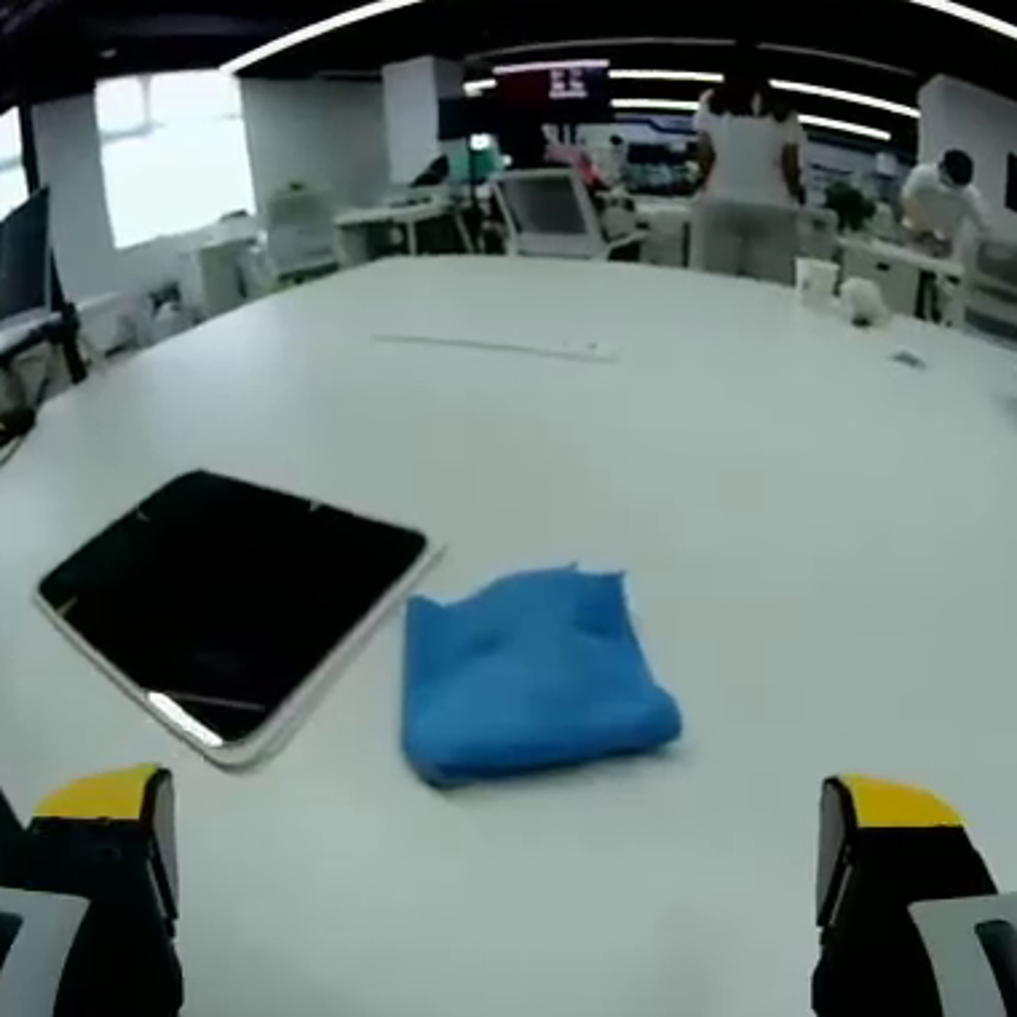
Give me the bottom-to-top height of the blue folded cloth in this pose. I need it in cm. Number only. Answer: 2.3
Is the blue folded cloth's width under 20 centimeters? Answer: yes
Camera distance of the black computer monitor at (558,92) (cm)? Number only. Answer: 225.8
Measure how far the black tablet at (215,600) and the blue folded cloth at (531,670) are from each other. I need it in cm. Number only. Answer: 16.8
